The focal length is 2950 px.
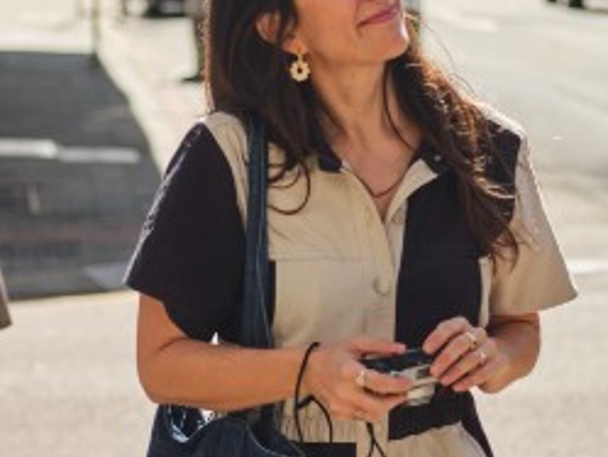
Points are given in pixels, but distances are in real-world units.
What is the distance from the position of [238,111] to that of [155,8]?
3672 cm

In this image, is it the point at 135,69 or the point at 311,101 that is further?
the point at 135,69

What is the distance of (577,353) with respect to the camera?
11.2m

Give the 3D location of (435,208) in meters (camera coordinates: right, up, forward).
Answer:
(0.17, 0.02, 3.73)

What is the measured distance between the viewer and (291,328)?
3.67 m

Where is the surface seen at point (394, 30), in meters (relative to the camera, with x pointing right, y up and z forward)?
(0.11, 0.25, 3.67)

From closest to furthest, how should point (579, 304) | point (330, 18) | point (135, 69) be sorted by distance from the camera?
point (330, 18)
point (579, 304)
point (135, 69)

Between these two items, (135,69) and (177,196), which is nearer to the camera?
(177,196)

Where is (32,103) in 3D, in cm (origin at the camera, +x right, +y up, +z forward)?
(-218, 100, 2366)

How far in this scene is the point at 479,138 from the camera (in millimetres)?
3800

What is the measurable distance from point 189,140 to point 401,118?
286 mm

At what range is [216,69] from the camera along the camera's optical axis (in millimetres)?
3722

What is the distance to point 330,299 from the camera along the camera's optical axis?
366cm

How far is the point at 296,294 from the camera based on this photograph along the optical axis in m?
3.66

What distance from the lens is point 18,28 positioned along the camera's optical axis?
120ft

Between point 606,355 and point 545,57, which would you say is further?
point 545,57

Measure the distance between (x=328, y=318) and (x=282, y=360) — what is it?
127 millimetres

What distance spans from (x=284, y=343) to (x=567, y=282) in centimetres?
43

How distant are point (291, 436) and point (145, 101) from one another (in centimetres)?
2033

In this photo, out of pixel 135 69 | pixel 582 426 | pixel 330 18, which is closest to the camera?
pixel 330 18

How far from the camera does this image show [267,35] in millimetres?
3687

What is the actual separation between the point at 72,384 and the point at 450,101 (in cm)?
689

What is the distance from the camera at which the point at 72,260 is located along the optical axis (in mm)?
14134
